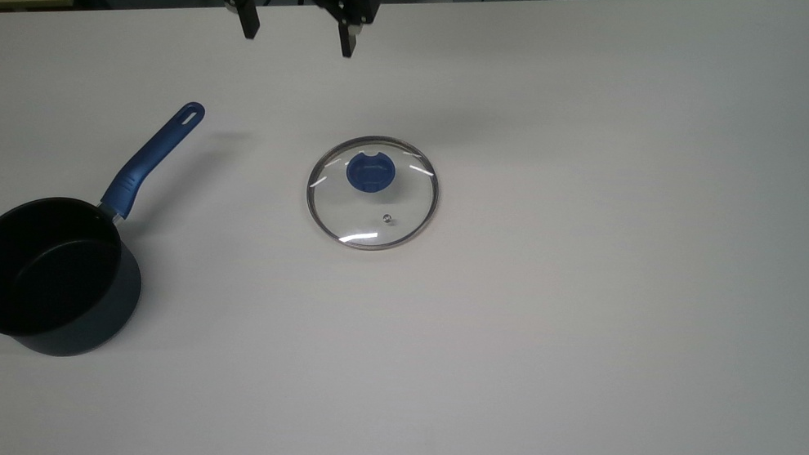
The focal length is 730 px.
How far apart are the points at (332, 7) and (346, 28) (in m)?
0.027
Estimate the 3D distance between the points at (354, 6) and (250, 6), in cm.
10.1
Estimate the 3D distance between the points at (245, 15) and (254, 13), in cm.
1.9
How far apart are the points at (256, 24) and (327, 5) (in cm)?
10.1
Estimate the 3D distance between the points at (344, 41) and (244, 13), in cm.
9.1
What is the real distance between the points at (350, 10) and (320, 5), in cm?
2.6
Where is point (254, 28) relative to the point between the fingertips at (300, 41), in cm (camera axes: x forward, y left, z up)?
-0.1, 4.2, 1.1
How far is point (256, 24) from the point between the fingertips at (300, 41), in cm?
4.3
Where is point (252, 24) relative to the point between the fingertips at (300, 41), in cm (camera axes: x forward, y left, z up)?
-0.8, 4.2, 1.3
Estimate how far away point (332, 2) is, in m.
0.608
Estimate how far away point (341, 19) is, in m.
0.622
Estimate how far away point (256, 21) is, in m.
0.670
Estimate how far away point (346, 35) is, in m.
0.644
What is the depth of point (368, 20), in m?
0.618
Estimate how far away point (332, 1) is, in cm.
60.9
